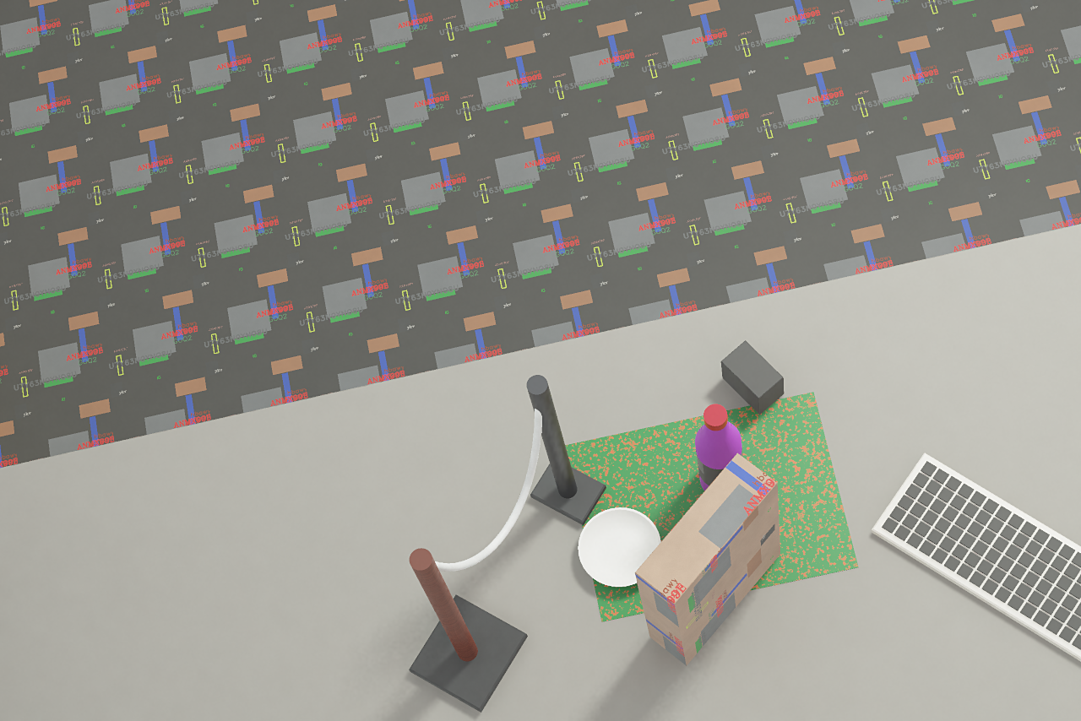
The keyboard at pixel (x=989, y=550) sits 10ft from the camera.
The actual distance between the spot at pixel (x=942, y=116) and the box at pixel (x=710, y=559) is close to 5ft.
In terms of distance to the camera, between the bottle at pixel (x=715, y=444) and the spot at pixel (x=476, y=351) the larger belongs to the spot at pixel (x=476, y=351).
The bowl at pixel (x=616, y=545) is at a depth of 10ft.
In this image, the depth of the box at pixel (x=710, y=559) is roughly 9ft.
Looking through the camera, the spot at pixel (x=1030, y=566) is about 10ft away.
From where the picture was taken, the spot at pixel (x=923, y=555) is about 10ft away.
